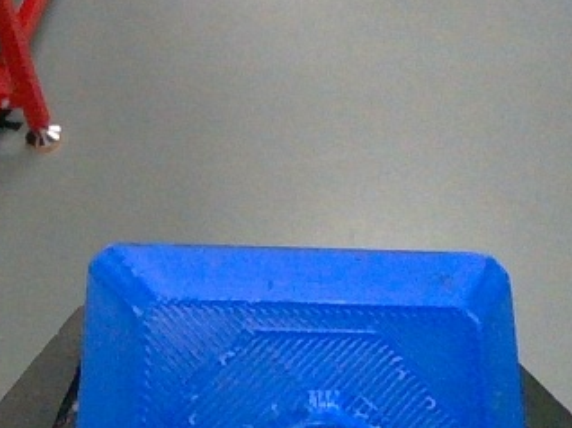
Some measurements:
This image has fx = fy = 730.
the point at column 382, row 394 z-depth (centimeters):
6.7
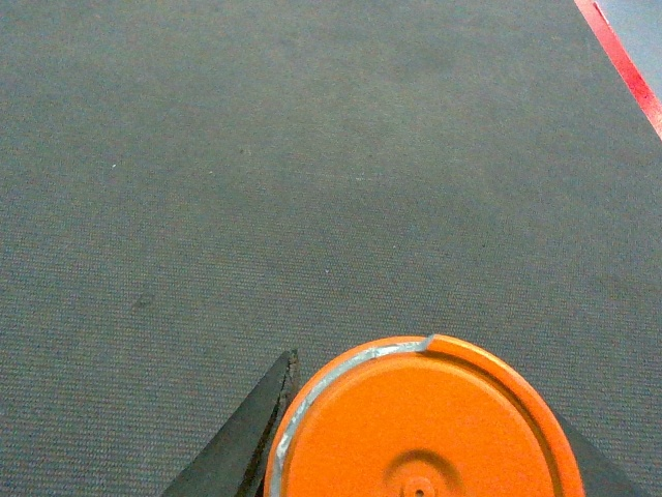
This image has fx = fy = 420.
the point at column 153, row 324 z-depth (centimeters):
22.2
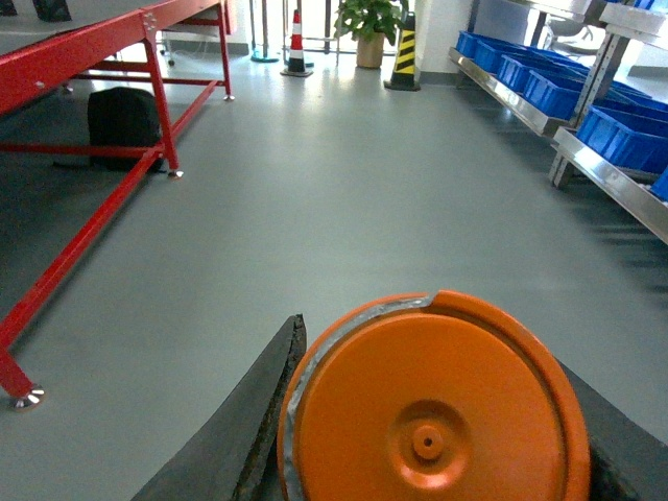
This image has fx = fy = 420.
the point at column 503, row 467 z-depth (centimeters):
6.1
